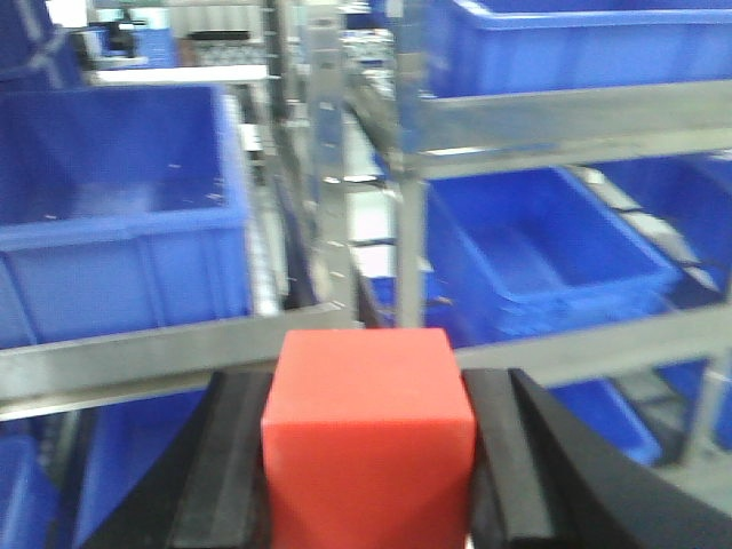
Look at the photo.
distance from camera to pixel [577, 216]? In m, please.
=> 1.224
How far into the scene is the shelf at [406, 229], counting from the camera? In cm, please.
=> 81.8
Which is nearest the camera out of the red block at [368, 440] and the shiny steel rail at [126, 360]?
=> red block
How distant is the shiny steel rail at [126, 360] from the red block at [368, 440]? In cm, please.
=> 65.8
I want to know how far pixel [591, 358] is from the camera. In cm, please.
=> 95.1
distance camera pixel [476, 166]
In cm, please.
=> 79.4
